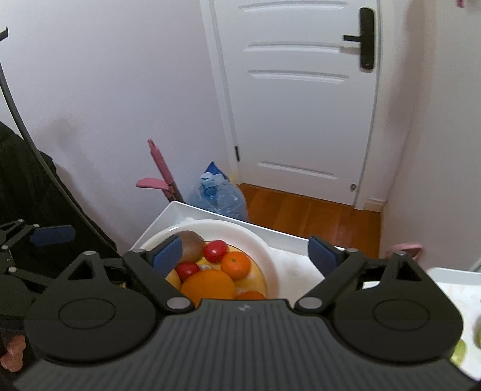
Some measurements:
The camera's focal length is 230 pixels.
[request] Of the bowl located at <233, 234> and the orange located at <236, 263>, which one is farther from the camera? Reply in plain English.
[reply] It's the bowl.
